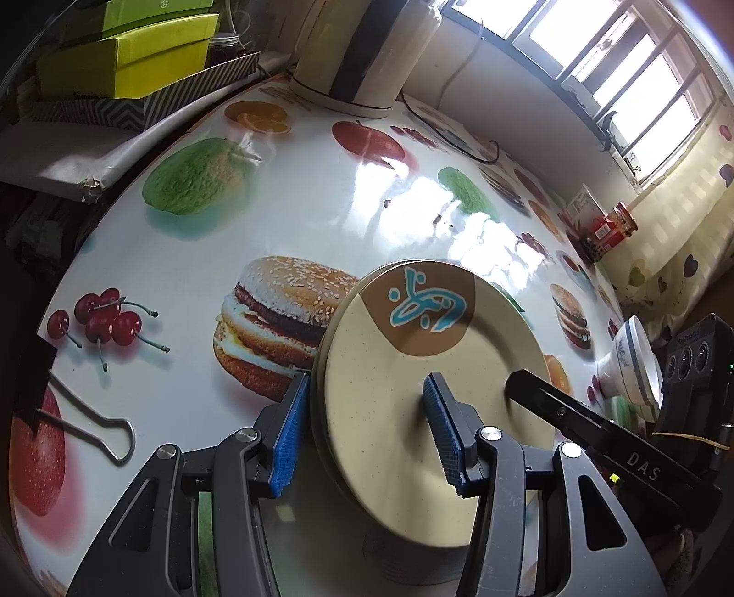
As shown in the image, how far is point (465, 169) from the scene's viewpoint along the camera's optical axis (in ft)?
1.079

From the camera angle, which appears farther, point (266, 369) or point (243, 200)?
point (243, 200)

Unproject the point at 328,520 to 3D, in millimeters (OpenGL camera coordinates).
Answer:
(-17, -99, -103)

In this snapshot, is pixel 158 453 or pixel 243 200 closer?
pixel 158 453

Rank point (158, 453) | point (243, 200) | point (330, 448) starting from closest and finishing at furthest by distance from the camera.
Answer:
point (158, 453), point (330, 448), point (243, 200)

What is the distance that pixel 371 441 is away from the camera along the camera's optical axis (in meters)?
0.102

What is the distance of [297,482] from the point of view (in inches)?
4.24

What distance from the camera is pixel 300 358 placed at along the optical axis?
13.6 cm

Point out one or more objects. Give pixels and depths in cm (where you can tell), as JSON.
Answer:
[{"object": "white bowl", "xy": [633, 363]}, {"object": "cream kettle", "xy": [363, 51]}, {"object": "red jar", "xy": [615, 225]}, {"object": "binder clip", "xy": [92, 427]}, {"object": "fruit-print table", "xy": [285, 221], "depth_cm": 17.0}]

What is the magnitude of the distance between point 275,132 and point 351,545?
0.305 meters

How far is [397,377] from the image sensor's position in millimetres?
127

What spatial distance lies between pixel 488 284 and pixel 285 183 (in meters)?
0.157

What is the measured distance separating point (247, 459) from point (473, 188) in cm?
34.5

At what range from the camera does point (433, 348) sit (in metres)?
0.144

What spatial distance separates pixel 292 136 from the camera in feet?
0.713

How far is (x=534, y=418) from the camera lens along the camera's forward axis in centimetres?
14.1

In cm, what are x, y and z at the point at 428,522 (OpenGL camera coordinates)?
(2.6, -8.6, -8.7)

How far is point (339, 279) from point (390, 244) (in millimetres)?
54
